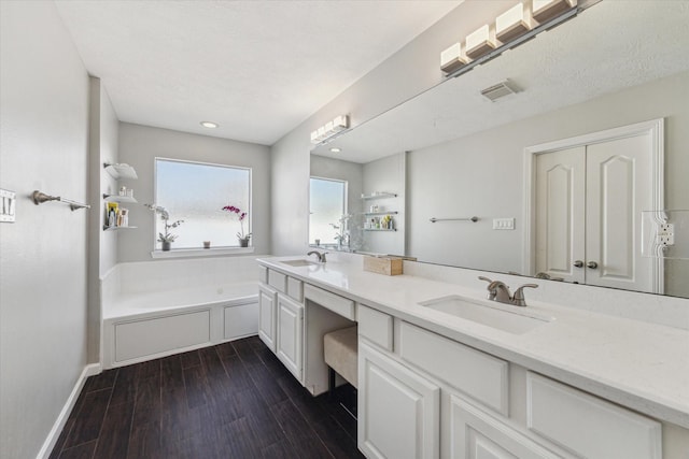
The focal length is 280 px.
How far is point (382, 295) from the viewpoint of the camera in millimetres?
1331

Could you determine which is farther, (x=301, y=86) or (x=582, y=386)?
(x=301, y=86)

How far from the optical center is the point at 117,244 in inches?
126

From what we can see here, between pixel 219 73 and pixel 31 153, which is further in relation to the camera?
pixel 219 73

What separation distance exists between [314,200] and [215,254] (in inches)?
70.8

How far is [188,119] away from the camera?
3123 millimetres

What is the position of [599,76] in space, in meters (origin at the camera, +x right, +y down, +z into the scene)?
(0.98, -0.59, 1.06)

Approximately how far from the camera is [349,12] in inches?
61.6

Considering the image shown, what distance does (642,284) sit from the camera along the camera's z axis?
998 mm

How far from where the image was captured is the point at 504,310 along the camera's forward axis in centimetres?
118

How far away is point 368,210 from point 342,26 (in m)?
1.22

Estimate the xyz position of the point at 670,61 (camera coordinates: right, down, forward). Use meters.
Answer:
(1.09, -0.56, 0.93)

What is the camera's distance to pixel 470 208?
4.97 ft

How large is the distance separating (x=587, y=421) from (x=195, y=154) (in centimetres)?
415

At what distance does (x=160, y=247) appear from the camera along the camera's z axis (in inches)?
136

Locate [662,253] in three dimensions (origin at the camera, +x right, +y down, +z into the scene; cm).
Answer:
(111, 8, 96)

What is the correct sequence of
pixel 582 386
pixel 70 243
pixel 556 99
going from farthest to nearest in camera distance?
1. pixel 70 243
2. pixel 556 99
3. pixel 582 386

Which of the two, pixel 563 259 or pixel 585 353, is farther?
pixel 563 259

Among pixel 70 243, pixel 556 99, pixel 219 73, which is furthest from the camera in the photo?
pixel 219 73

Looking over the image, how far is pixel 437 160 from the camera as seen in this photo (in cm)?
170

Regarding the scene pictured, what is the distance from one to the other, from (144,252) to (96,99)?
1.76 m

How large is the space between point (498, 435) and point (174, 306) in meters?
2.85

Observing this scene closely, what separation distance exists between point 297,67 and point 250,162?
2.13m
